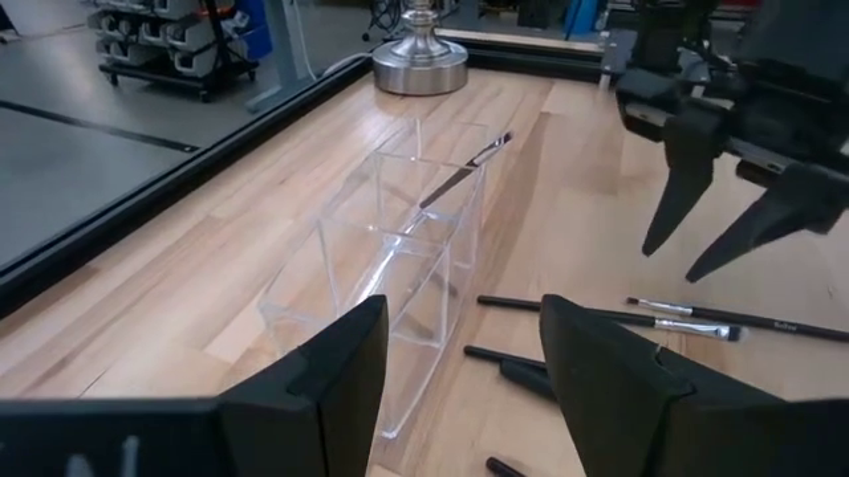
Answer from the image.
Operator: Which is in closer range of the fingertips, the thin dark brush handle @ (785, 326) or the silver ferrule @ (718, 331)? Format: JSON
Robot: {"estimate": "silver ferrule"}
